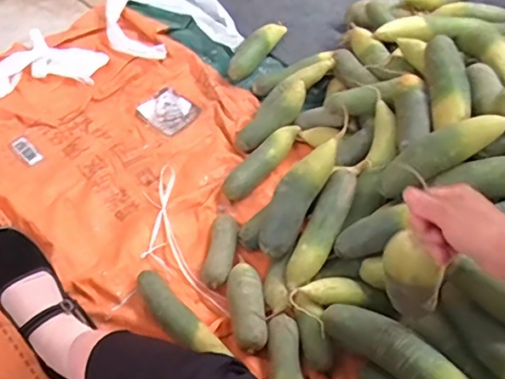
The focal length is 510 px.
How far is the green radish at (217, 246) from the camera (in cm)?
89.4
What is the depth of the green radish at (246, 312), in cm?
80.4
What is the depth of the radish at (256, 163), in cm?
99.9
